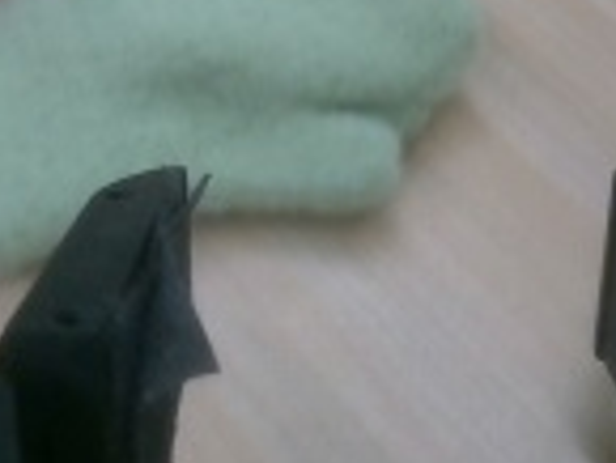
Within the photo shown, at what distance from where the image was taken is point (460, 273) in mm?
182

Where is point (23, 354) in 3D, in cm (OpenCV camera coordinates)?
(-2.2, 0.9, 7.1)

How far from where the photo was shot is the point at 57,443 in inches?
2.84

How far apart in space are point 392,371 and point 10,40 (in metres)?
0.10

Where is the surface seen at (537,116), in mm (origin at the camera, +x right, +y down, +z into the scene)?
(50, -25, 199)

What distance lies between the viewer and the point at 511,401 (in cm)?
16.9

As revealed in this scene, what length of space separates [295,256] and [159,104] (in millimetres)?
40

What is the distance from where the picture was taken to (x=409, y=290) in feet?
0.59

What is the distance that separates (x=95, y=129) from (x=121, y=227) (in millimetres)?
97

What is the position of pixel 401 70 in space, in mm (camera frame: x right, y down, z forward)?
(19, -32, 182)

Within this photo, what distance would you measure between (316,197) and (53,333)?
0.382 ft

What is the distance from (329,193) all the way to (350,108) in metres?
0.02

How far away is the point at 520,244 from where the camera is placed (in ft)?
0.60

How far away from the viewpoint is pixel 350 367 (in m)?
0.17

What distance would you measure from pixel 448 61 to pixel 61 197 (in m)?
0.08

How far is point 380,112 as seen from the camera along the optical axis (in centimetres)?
18.4

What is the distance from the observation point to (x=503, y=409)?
0.17 meters

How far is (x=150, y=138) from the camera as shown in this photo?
181mm
